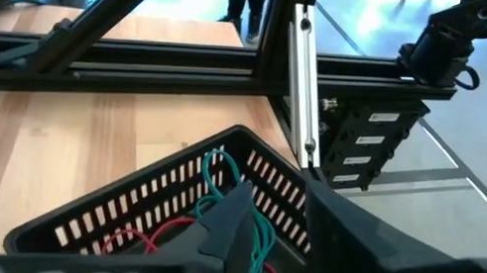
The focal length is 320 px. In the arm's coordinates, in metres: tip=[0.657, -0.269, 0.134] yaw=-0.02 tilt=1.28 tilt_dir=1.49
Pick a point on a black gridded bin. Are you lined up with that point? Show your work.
Black gridded bin: pixel (155, 195)
Spot straight below the gripper: below the image
Gap right in the image ≈ -0.057 m
Gap up in the image ≈ 0.065 m
Image right, in the arm's axes = (cos(yaw), sin(yaw)) = (cos(-0.02), sin(-0.02)) = (1.000, -0.020)
Image up, in the arm's axes = (-sin(yaw), cos(yaw)) = (0.020, 1.000)
Move = gap right × image right + gap up × image up = -0.057 × (1.000, -0.020) + 0.065 × (0.020, 1.000) = (-0.056, 0.066) m
Target = tip + move = (0.657, -0.269) + (-0.056, 0.066) = (0.601, -0.203) m
Length of the move = √((-0.056)² + 0.066²) = 0.087 m
Lined up (within 0.02 m)? 0.087 ≥ 0.02, so no
